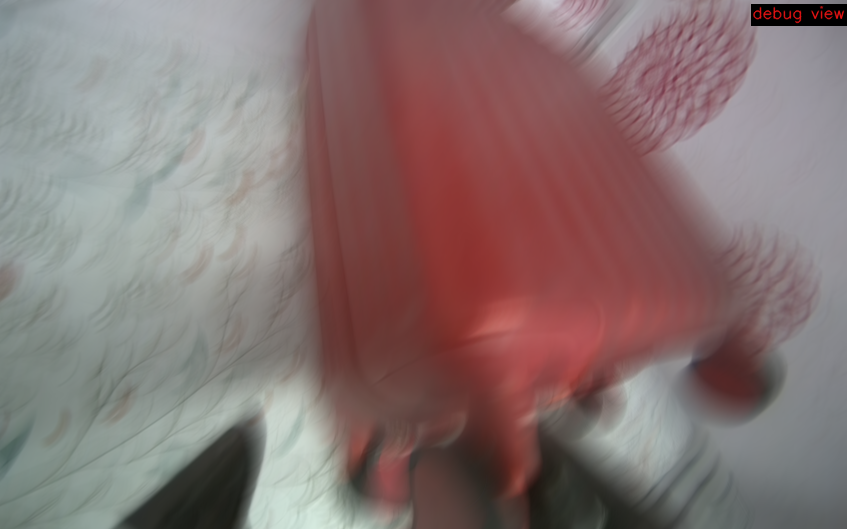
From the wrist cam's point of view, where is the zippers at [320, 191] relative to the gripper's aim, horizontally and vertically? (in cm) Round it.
6cm to the left / 3cm up

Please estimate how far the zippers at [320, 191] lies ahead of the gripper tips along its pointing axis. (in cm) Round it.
About 15cm

